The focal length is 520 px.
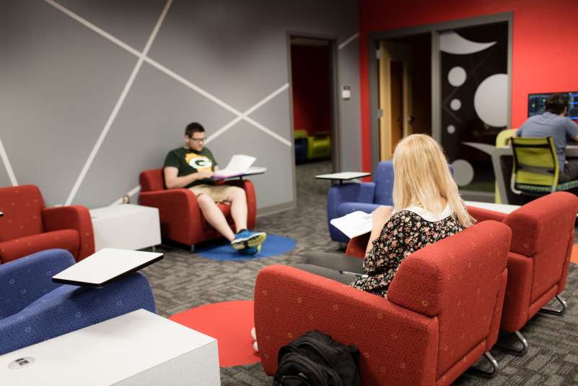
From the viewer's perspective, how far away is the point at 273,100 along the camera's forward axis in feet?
20.7

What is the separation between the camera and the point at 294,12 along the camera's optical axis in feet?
21.3

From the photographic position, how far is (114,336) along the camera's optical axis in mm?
1668

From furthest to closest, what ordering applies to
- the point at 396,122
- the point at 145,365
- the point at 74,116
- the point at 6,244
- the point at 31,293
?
the point at 396,122 > the point at 74,116 > the point at 6,244 > the point at 31,293 > the point at 145,365

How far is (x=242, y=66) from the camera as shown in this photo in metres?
5.92

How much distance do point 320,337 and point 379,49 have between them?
6.24 meters

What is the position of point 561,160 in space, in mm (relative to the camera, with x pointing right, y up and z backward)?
(2449, 295, -4676)

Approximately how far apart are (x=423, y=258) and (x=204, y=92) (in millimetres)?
4291

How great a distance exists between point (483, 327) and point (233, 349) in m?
1.25

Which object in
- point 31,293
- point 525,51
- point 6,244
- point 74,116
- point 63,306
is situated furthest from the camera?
point 525,51

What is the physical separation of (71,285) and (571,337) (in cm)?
240

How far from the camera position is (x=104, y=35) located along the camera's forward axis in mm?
4727

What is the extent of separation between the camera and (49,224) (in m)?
4.16

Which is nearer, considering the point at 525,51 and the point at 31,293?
the point at 31,293

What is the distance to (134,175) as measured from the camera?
5.04 m

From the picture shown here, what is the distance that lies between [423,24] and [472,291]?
5.55m

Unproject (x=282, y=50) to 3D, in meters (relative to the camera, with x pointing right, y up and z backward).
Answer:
(-0.08, 1.73, -6.36)

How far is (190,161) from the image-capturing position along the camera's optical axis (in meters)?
5.03

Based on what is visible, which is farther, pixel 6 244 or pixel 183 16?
pixel 183 16

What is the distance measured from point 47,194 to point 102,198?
51 cm

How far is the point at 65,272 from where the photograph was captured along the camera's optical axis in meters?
1.83

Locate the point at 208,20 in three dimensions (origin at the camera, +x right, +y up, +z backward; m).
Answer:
(-0.86, 1.84, -5.56)

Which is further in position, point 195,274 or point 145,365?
point 195,274
